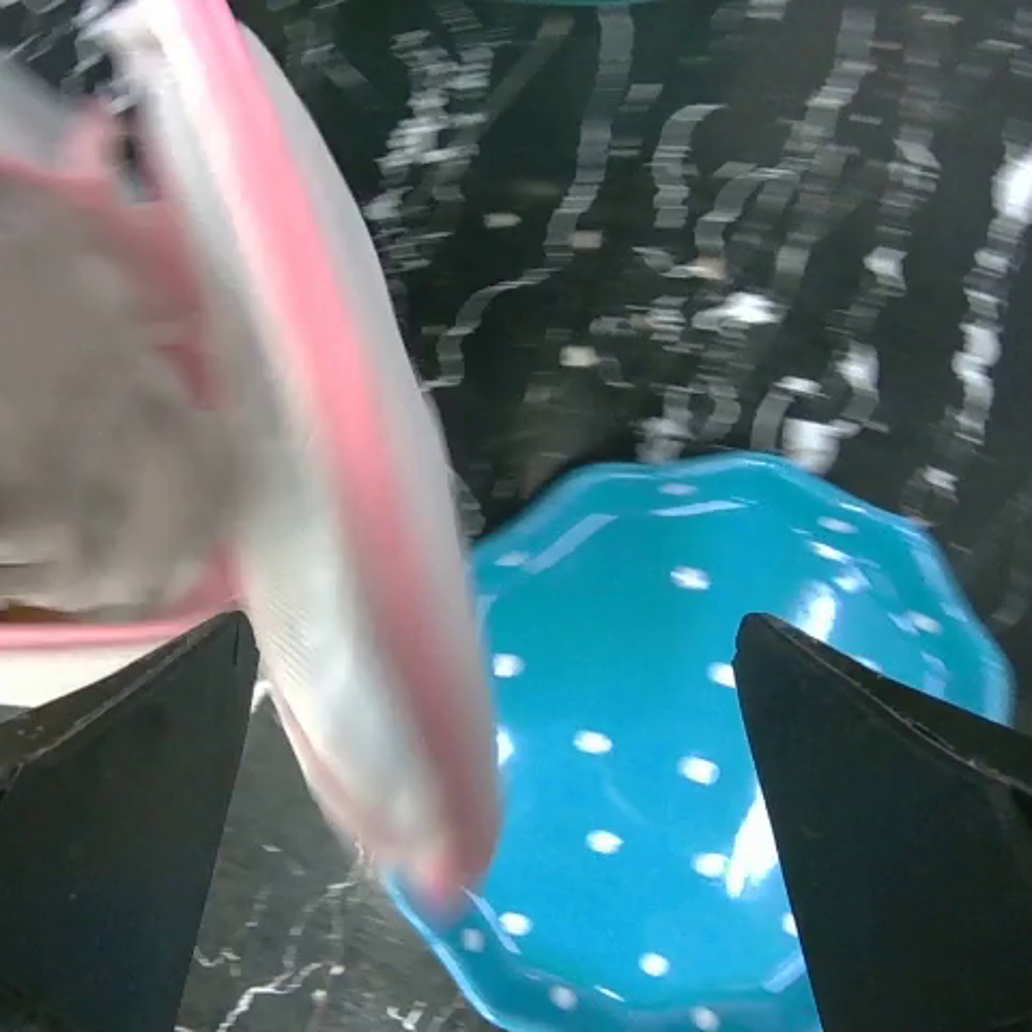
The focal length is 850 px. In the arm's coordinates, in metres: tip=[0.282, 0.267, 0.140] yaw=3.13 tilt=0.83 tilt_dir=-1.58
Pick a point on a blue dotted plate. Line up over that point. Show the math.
Blue dotted plate: pixel (631, 901)
Where the gripper would land: (494, 576)
Error right in the picture ≈ 0.043 m
Error up in the picture ≈ -0.109 m
Picture right, in the arm's axes = (cos(yaw), sin(yaw)) = (cos(3.13), sin(3.13)) = (-1.000, 0.012)
Picture up, in the arm's axes = (-sin(yaw), cos(yaw)) = (-0.012, -1.000)
Move = error right · picture right + error up · picture up = 0.043 · (-1.000, 0.012) + (-0.109) · (-0.012, -1.000) = (-0.042, 0.110) m
Target = tip + move = (0.282, 0.267) + (-0.042, 0.110) = (0.240, 0.377) m
Distance to move = √((-0.042)² + 0.110²) = 0.118 m
Lined up to begin with (within 0.02 m)? 0.118 ≥ 0.02, so no
